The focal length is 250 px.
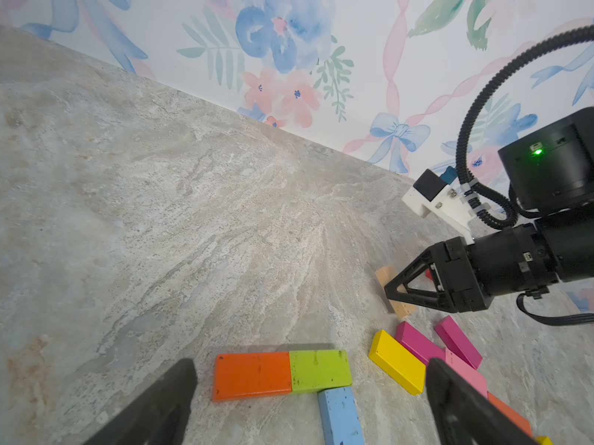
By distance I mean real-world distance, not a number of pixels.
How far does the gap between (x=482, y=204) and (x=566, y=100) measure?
19.87 inches

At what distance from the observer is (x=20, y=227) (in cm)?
21.5

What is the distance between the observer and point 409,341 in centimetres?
26.8

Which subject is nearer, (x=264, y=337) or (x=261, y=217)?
(x=264, y=337)

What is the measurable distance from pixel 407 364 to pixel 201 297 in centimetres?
21.4

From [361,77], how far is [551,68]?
36.9 cm

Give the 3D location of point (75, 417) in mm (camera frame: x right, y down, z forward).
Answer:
(-136, 113, 161)

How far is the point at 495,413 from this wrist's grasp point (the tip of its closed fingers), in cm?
5.7

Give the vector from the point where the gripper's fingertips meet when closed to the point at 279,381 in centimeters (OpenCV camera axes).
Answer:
(-1.9, 6.8, 10.5)

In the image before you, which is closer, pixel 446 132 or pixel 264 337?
pixel 264 337

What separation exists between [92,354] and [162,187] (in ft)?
0.535

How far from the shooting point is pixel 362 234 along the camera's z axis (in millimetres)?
372

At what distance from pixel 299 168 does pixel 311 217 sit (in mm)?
99

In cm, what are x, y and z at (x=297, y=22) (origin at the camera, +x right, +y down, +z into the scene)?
(0.2, -28.6, 38.5)

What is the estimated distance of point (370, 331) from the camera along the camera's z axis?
0.275 meters

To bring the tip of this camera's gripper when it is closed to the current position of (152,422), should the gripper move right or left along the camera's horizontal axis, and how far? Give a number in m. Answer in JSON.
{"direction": "left", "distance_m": 0.046}

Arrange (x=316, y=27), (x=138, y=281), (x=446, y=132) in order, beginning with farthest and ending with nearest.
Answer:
(x=446, y=132), (x=316, y=27), (x=138, y=281)

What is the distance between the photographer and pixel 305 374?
0.209 metres

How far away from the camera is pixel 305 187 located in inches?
15.21

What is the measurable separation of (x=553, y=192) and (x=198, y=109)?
1.432ft

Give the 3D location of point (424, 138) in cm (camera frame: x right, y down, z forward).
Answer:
(28.1, -17.1, 53.1)

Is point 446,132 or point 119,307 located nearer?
point 119,307

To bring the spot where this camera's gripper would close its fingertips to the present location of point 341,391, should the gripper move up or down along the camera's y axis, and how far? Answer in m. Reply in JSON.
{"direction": "down", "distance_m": 0.085}

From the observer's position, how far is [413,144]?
53.7 centimetres

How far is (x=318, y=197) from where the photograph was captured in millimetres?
386

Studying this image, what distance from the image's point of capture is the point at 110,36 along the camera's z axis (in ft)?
1.265

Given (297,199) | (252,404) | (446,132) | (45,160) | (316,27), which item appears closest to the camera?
(252,404)
